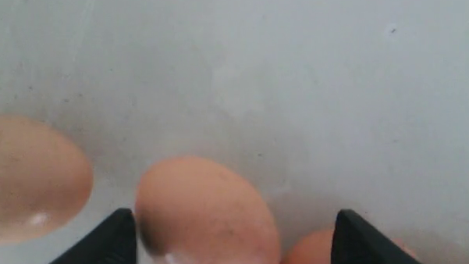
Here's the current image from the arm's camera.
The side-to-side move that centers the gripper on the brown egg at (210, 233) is 0.3 inches to the left.
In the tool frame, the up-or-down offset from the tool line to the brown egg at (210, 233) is 0.2 inches up.
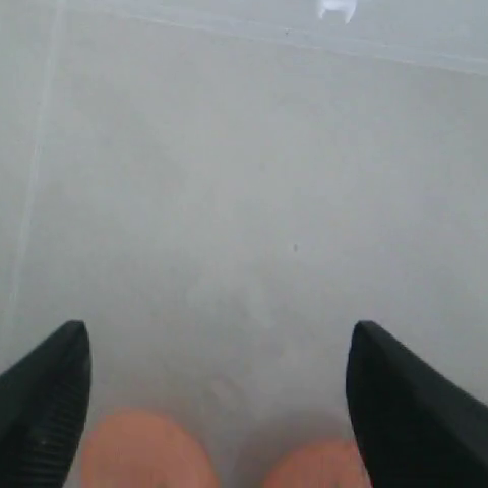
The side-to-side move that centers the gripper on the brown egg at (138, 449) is 1.1 inches to the left.
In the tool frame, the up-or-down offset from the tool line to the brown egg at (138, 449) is 2.3 inches down.
